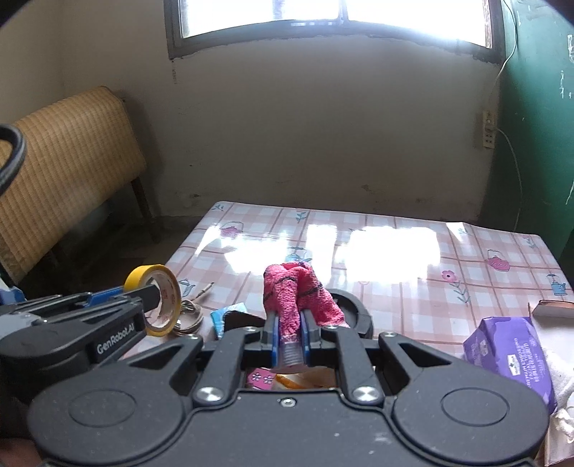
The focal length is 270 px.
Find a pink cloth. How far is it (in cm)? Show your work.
Pixel: (291, 286)
Opposite edges: (264, 308), (327, 291)
Size in pixels = √((327 - 264)² + (308 - 291)²) = 65 px
Actual size ≈ 3.6 cm
Depth = focal length × actual size / size in pixels = 270 × 3.6 / 65 = 15.0 cm
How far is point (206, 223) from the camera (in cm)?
58.3
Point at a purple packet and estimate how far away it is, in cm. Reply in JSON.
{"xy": [505, 346], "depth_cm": 21.8}
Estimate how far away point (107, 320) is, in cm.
9.6
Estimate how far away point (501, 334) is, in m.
0.23
